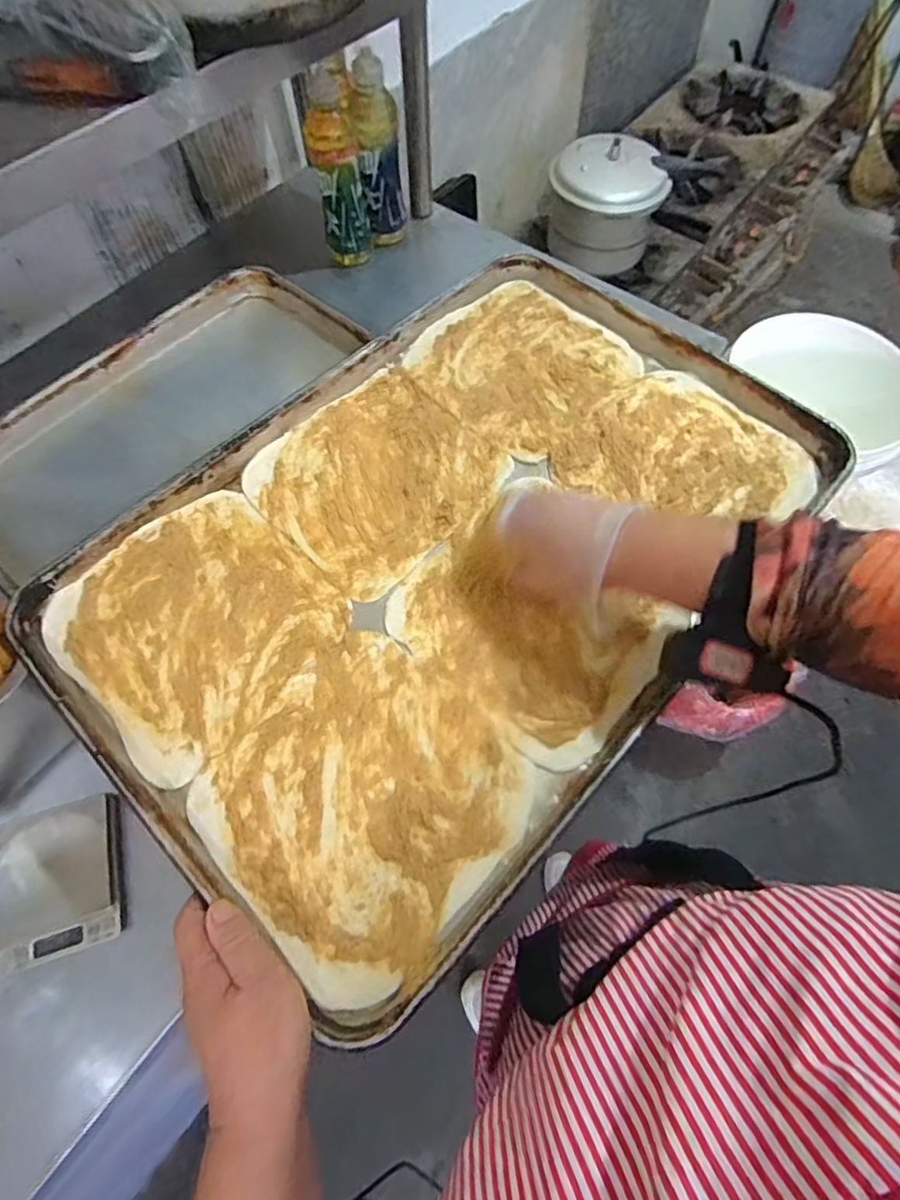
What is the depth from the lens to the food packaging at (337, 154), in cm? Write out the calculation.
Edge pixels: (314, 69), (359, 265)
Real span across the view ≈ 28.6 cm
Apparent span = √((359 - 314)² + (265 - 69)²) = 201 px
Focal length ≈ 580 px
Distance = focal length × real span / apparent span = 580 × 28.6 / 201 = 82.5 cm
